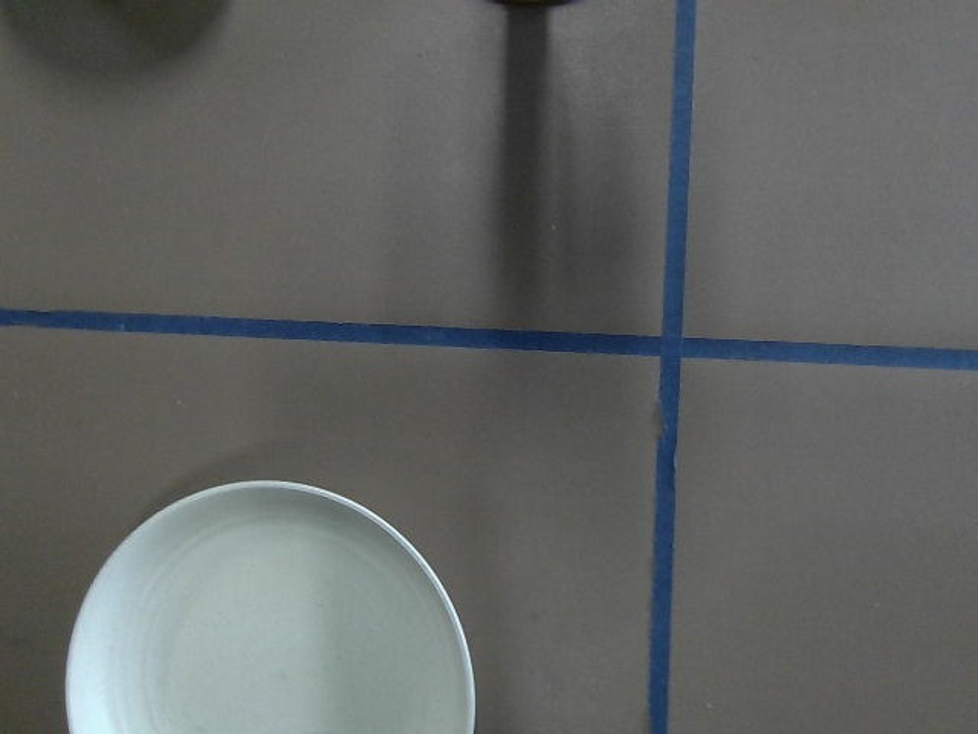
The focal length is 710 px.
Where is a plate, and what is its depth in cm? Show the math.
Position in the image: (268, 610)
Edges: (81, 607), (453, 607)
Size in pixels = 453 − 81 = 372 px
Actual size ≈ 18.5 cm
Depth = focal length × actual size / size in pixels = 710 × 18.5 / 372 = 35.3 cm
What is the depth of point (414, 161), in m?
0.37
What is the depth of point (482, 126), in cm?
36.7
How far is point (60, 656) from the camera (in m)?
0.38
